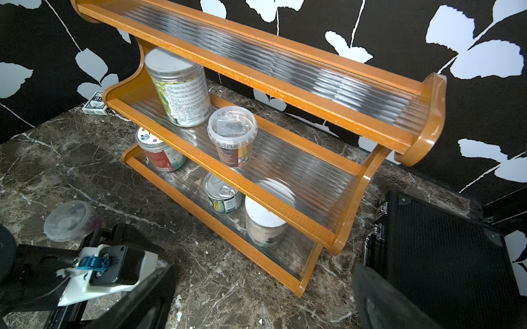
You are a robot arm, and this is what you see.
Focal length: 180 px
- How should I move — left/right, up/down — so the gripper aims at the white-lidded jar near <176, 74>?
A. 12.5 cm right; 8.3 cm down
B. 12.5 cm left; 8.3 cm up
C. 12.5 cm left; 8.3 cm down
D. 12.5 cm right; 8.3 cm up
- B
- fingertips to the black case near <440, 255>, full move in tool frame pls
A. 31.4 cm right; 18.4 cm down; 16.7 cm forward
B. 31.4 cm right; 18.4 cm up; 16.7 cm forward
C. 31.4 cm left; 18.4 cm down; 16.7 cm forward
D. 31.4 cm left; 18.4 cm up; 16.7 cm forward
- A
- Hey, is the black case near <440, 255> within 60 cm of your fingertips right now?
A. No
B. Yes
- B
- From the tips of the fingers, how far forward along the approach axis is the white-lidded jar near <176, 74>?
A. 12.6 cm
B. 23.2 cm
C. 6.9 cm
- B
